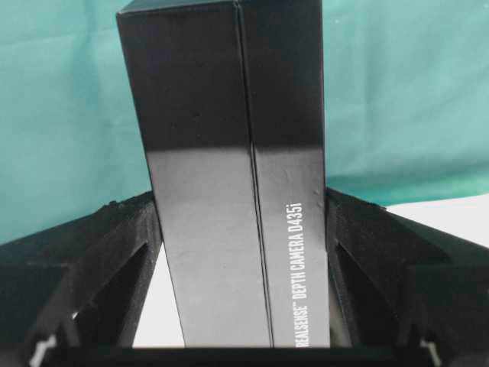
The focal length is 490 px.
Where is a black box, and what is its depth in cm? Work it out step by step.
Location: (226, 73)
Opposite edges: (150, 175), (323, 171)
Span in pixels = √((323 - 150)² + (175 - 171)²) = 173 px
Actual span ≈ 5.2 cm
Distance from the camera = focal length × actual span / span in pixels = 490 × 5.2 / 173 = 14.7 cm
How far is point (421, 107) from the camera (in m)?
0.51
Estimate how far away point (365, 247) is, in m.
0.12
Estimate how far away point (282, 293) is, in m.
0.17
